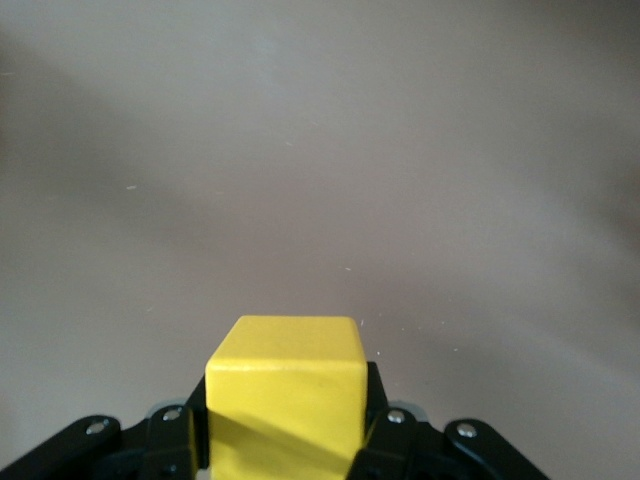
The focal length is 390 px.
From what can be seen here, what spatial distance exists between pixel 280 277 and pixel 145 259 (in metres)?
0.16

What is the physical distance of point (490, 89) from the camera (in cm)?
37.6

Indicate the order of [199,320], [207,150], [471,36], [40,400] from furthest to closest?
[40,400] → [199,320] → [207,150] → [471,36]

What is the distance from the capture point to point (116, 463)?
0.336 feet

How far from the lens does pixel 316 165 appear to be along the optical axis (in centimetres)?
41.0

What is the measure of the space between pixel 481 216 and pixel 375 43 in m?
0.20

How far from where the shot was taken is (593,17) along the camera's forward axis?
13.96 inches

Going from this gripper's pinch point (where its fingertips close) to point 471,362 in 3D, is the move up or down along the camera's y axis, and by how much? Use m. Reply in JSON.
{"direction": "down", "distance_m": 0.075}

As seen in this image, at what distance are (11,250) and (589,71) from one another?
668 mm

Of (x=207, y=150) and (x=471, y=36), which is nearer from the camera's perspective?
(x=471, y=36)

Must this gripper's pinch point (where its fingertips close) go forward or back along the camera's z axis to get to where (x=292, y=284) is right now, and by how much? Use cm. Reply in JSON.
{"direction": "forward", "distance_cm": 27.3}

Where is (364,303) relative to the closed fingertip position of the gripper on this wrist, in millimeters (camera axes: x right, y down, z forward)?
(57, 9, 268)

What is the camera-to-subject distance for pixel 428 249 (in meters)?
0.41

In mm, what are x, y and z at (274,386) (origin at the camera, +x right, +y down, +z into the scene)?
(-15, 46, 122)

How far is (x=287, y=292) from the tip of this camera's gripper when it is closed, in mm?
277

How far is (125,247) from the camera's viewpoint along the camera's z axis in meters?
0.45

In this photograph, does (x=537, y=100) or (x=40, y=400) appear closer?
(x=537, y=100)

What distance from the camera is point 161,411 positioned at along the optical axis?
0.12 m

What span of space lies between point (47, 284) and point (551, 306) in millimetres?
588

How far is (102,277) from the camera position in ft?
1.52

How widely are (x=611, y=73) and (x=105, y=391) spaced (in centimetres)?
66.8

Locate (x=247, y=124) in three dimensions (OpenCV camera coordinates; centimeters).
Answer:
(-8.0, -12.4, 41.0)

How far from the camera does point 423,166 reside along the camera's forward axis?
0.40m

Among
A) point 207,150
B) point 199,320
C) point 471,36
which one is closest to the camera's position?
point 471,36

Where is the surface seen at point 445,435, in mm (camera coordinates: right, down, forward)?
(35, 56, 110)

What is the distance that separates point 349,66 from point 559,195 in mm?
248

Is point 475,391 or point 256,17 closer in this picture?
point 256,17
